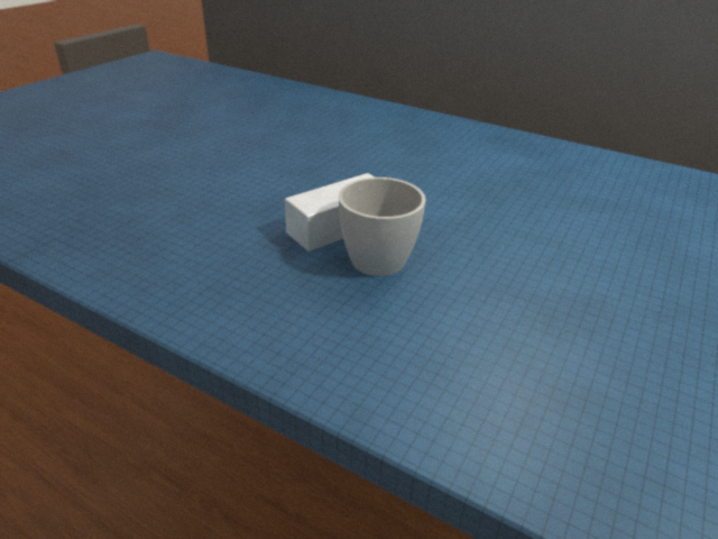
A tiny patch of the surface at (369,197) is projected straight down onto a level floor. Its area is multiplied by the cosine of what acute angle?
84 degrees

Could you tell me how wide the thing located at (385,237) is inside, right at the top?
0.06 m

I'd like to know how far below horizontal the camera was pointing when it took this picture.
35 degrees

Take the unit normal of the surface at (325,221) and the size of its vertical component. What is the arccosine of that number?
90 degrees

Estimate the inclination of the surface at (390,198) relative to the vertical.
6 degrees

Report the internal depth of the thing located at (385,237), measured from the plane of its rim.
0.06 m

